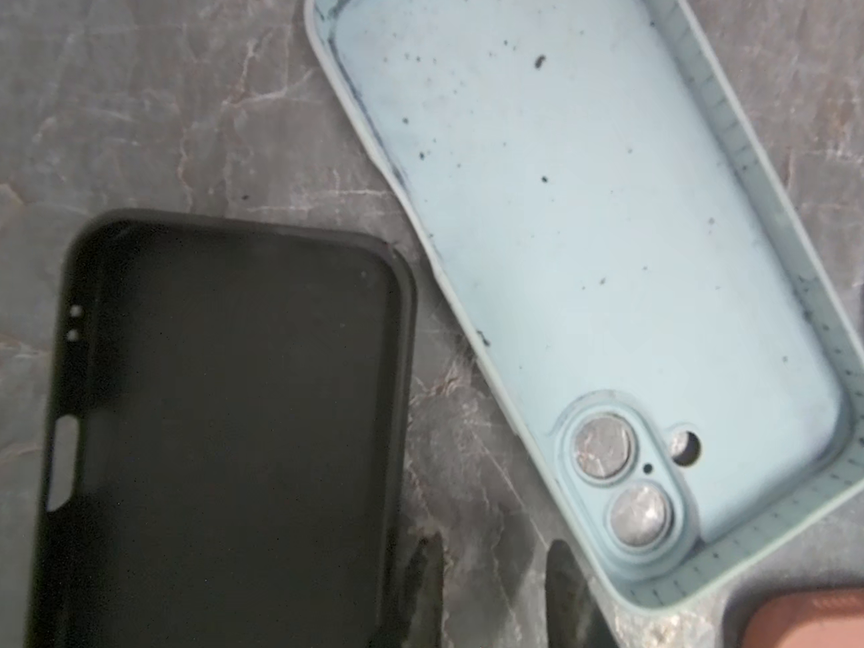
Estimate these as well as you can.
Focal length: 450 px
In the left-right direction, how far is the matte black case near <230, 461> from the fingers? Report lengths in centimetres. No need to be exact. Reply in plain English.

Looks like 6 centimeters left.

Operator here: in the gripper camera, should I jog up or down to aim at the matte black case near <230, 461>? Reply in plain English.

Move up in the image.

